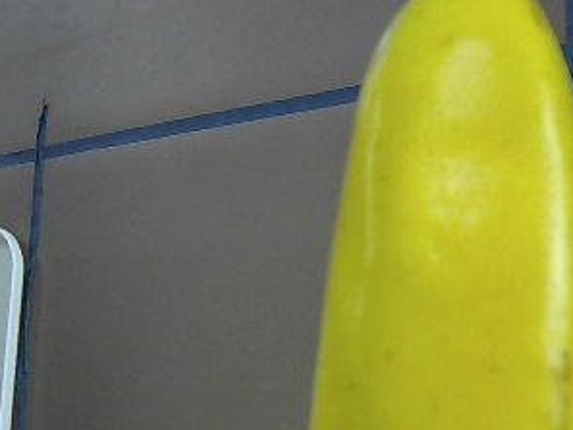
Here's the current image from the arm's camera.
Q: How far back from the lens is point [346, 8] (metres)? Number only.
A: 0.534
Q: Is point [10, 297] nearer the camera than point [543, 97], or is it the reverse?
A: point [543, 97]
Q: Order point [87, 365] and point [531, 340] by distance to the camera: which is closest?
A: point [531, 340]
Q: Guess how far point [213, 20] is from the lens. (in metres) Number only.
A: 0.596
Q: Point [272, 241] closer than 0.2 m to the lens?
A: no
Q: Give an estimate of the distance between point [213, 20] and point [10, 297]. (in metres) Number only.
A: 0.249
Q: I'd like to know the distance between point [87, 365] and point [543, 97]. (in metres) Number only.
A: 0.519
